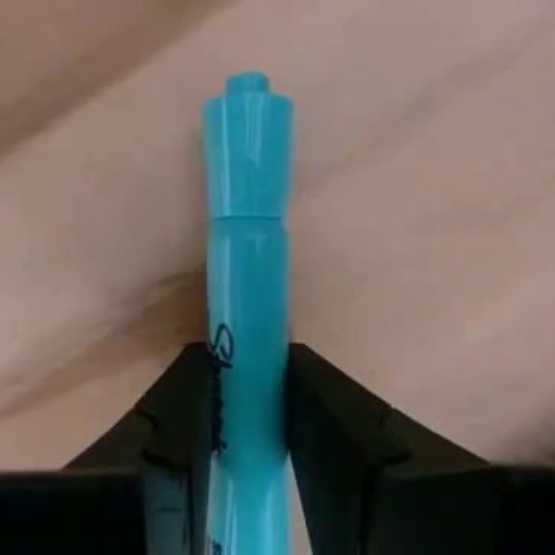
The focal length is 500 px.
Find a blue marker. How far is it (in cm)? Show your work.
Position in the image: (247, 116)
Opposite edges: (210, 313), (287, 313)
Size in pixels = 287 - 210 = 77 px
Physical size ≈ 1.5 cm
Depth = focal length * physical size / size in pixels = 500 * 1.5 / 77 = 9.7 cm
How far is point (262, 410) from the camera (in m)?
0.092
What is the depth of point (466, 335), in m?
0.114
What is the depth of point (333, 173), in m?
0.112
